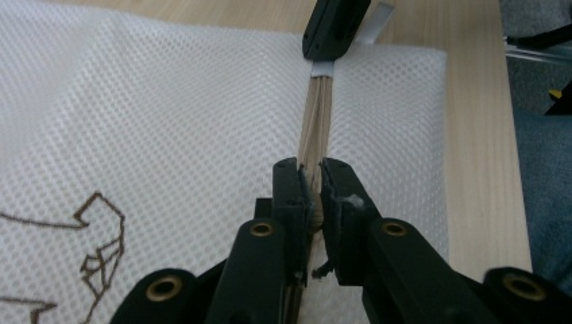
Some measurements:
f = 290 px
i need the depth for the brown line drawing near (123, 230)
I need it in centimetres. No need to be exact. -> 13cm.
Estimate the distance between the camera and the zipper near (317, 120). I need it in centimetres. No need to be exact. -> 16cm.
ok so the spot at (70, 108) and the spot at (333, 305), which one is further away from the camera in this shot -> The spot at (70, 108).
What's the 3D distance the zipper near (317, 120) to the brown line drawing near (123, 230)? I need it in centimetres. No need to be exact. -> 11cm.
